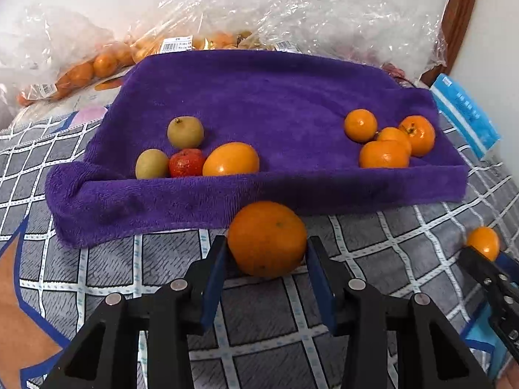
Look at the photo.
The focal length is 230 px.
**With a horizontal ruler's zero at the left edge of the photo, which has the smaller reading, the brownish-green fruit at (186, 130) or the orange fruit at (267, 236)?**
the brownish-green fruit

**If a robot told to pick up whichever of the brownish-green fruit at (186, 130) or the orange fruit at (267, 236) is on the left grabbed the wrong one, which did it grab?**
the orange fruit

